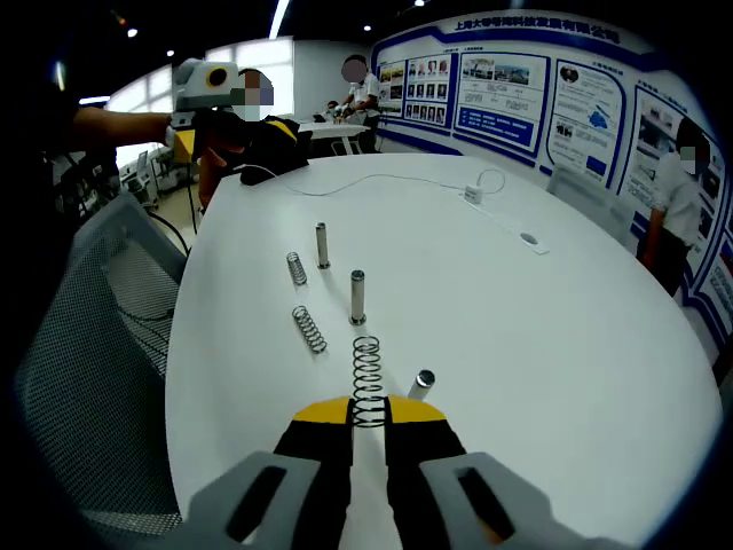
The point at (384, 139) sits 3872 mm from the camera.
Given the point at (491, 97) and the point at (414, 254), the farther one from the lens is the point at (491, 97).
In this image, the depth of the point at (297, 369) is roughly 193 mm.
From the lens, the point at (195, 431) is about 133 mm away.
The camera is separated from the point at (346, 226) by 384 mm.
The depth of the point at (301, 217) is 410 mm.
